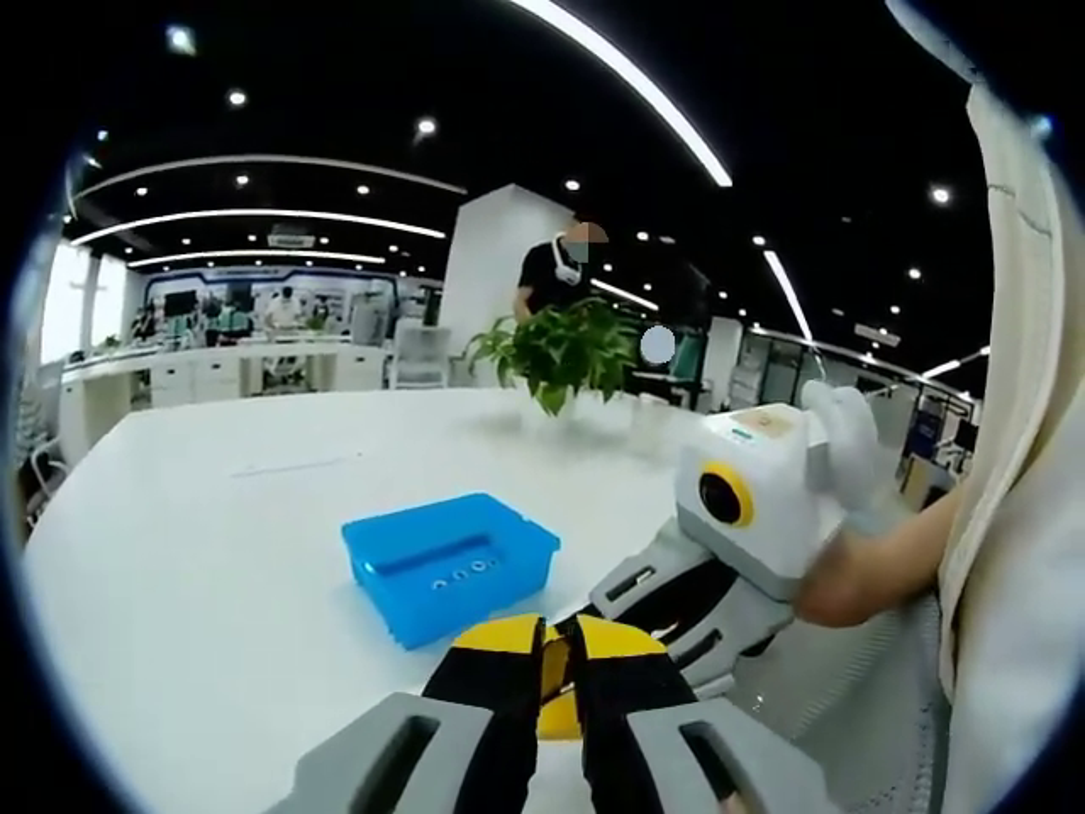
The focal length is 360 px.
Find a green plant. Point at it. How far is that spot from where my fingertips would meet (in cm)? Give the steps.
Where the fingertips would meet: pixel (573, 610), depth ≈ 11.6 cm
Green plant: pixel (578, 348), depth ≈ 75.0 cm
Ahead = object depth − fingertip depth = 75.0 − 11.6 = 63.4 cm
Right of the fingertips ≈ 3.0 cm
Down from the fingertips ≈ -26.1 cm
Straight-line distance = √(ahead² + right² + down²) = √(63.4² + 3.0² + (-26.1)²) = 68.6 cm
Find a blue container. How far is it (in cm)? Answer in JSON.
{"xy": [446, 563], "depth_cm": 32.7}
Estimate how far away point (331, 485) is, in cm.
42.2
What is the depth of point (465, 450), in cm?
66.8
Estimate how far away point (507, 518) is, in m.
0.362
